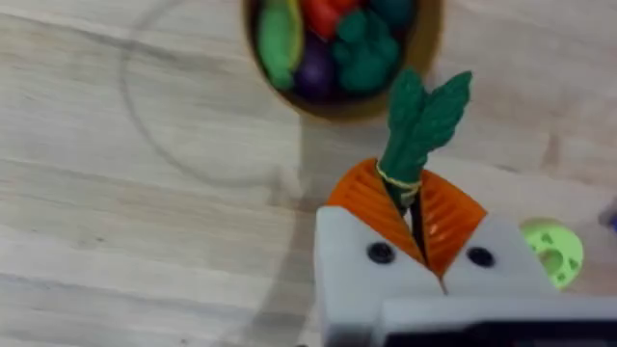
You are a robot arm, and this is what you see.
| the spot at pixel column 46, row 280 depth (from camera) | 15.2 inches |
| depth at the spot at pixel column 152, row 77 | 13.7 inches |
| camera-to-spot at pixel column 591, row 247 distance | 15.8 inches |
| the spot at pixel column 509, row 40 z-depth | 13.8 inches |
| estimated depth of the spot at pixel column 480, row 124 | 14.5 inches |
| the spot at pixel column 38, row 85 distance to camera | 13.7 inches |
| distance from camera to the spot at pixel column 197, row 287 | 15.6 inches |
